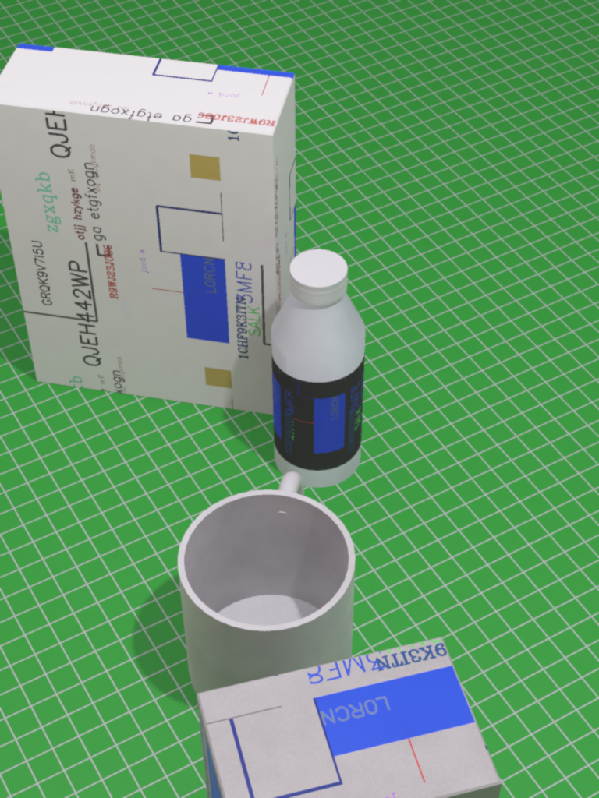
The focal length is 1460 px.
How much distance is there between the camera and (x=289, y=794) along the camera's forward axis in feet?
1.71

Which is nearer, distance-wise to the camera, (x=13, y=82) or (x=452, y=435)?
(x=13, y=82)

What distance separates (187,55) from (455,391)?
41.8 cm

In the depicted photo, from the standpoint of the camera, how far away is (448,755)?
1.745 feet

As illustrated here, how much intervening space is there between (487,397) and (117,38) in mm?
483

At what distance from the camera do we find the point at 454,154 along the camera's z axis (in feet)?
3.51

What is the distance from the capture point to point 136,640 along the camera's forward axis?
774 millimetres

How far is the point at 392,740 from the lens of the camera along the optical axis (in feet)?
1.76

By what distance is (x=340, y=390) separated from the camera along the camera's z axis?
0.79m

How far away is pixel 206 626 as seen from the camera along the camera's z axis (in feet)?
2.25

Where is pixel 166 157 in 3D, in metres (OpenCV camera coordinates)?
(-0.069, -0.126, 0.761)

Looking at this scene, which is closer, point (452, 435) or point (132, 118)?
point (132, 118)

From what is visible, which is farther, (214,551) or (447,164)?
(447,164)

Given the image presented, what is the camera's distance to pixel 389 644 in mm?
771

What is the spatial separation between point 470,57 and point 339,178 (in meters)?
0.19

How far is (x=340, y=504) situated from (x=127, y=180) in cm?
22.0

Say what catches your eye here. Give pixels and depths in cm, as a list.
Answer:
- box [150,220]: 79.5 cm

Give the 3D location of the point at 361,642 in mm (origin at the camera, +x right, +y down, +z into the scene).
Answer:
(33, 129, 773)
